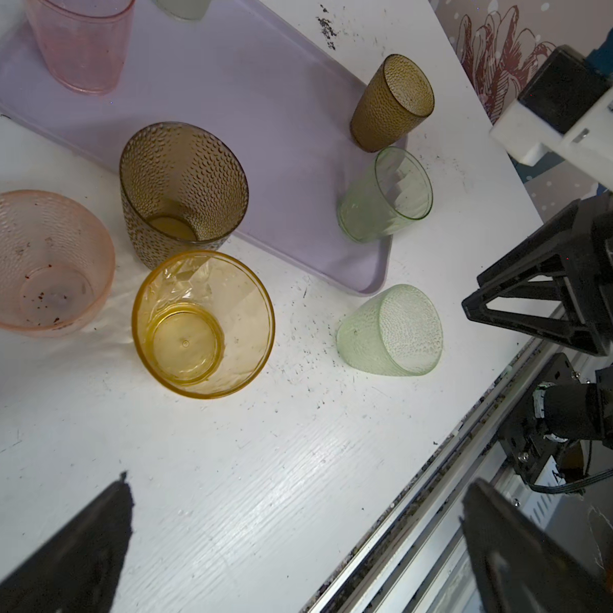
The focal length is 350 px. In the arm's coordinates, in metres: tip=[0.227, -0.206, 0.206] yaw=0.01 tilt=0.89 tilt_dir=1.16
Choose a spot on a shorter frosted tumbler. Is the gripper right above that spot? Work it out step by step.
Shorter frosted tumbler: at (361, 211)
Spot straight below the gripper: (177, 452)
Error right in the image ≈ 0.148 m
Error up in the image ≈ 0.205 m
Image right, in the arm's axes = (cos(yaw), sin(yaw)) = (cos(0.01), sin(0.01)) = (1.000, 0.010)
Image up, in the arm's axes = (-sin(yaw), cos(yaw)) = (-0.010, 1.000)
Move = error right × image right + error up × image up = 0.148 × (1.000, 0.010) + 0.205 × (-0.010, 1.000) = (0.146, 0.206) m
New position = tip + move = (0.227, -0.206) + (0.146, 0.206) = (0.373, 0.000) m
Length of the move = √(0.146² + 0.206²) = 0.252 m
Lined up (within 0.02 m)? 0.252 ≥ 0.02, so no
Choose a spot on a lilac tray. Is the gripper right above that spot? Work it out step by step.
Lilac tray: at (229, 73)
Spot straight below the gripper: (177, 452)
Error right in the image ≈ 0.016 m
Error up in the image ≈ 0.350 m
Image right, in the arm's axes = (cos(yaw), sin(yaw)) = (cos(0.01), sin(0.01)) = (1.000, 0.010)
Image up, in the arm's axes = (-sin(yaw), cos(yaw)) = (-0.010, 1.000)
Move = error right × image right + error up × image up = 0.016 × (1.000, 0.010) + 0.350 × (-0.010, 1.000) = (0.013, 0.350) m
New position = tip + move = (0.227, -0.206) + (0.013, 0.350) = (0.240, 0.144) m
Length of the move = √(0.013² + 0.350²) = 0.350 m
Lined up (within 0.02 m)? 0.350 ≥ 0.02, so no
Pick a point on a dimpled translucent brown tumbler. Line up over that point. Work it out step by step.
Dimpled translucent brown tumbler: at (396, 105)
Spot straight below the gripper: (177, 452)
Error right in the image ≈ 0.175 m
Error up in the image ≈ 0.310 m
Image right, in the arm's axes = (cos(yaw), sin(yaw)) = (cos(0.01), sin(0.01)) = (1.000, 0.010)
Image up, in the arm's axes = (-sin(yaw), cos(yaw)) = (-0.010, 1.000)
Move = error right × image right + error up × image up = 0.175 × (1.000, 0.010) + 0.310 × (-0.010, 1.000) = (0.172, 0.312) m
New position = tip + move = (0.227, -0.206) + (0.172, 0.312) = (0.399, 0.106) m
Length of the move = √(0.172² + 0.312²) = 0.356 m
Lined up to begin with (within 0.02 m)? 0.356 ≥ 0.02, so no
